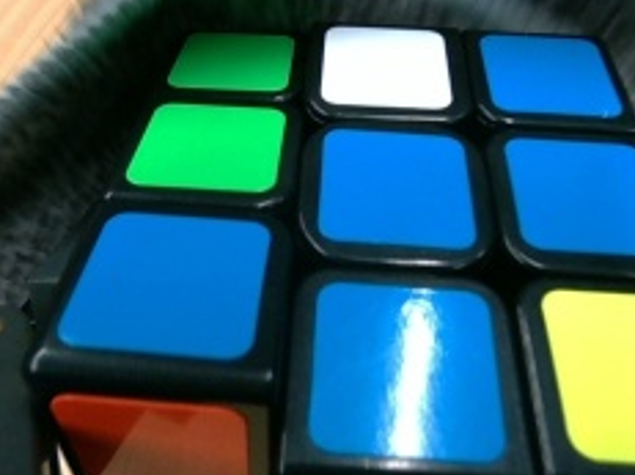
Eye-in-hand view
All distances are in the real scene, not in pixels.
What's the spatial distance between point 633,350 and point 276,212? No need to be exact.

My estimate is 5 centimetres.

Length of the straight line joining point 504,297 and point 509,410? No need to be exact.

Roughly 2 centimetres in a straight line.

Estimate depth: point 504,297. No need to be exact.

Approximately 8 centimetres.

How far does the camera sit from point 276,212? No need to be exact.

About 8 centimetres from the camera.

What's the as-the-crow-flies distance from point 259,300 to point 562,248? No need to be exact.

It's about 4 centimetres.

